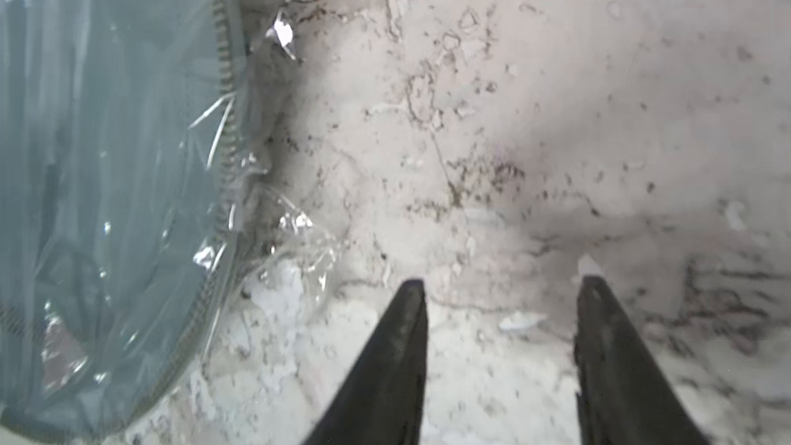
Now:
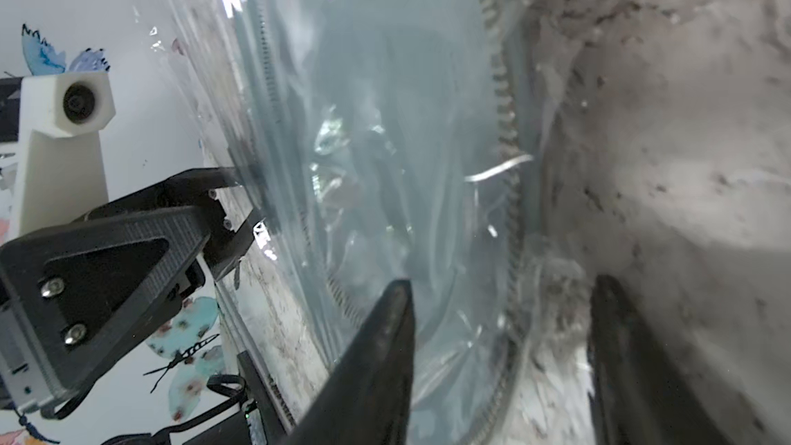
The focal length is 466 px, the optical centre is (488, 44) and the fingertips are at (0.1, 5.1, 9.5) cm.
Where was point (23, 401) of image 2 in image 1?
out of view
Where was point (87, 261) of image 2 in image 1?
out of view
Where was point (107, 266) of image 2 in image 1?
out of view
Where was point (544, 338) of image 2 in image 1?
[253, 268]
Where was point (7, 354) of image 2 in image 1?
out of view
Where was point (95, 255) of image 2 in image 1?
out of view
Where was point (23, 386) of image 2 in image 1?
out of view
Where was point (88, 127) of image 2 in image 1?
out of view
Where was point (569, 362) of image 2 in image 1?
[274, 277]
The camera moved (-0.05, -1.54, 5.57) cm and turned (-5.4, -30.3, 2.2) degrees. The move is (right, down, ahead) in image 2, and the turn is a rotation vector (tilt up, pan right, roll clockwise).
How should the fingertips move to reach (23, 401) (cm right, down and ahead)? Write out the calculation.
Same point in image 1: out of view, so can't triangulate
Depth ≈ 18.9 cm
Right of the camera ≈ -18.9 cm
Down from the camera ≈ 13.5 cm
Offset = (right, down, depth) − fingertips = (-18.9, 13.5, 18.9) − (0.1, 5.1, 9.5) = (-19.0, 8.4, 9.4) cm
Between the fingers? no
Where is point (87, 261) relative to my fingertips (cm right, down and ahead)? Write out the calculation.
Same point in image 1: out of view, so can't triangulate
Depth ≈ 19.9 cm
Right of the camera ≈ -17.2 cm
Down from the camera ≈ 8.7 cm
Offset = (right, down, depth) − fingertips = (-17.2, 8.7, 19.9) − (0.1, 5.1, 9.5) = (-17.3, 3.6, 10.4) cm
Between the fingers? no
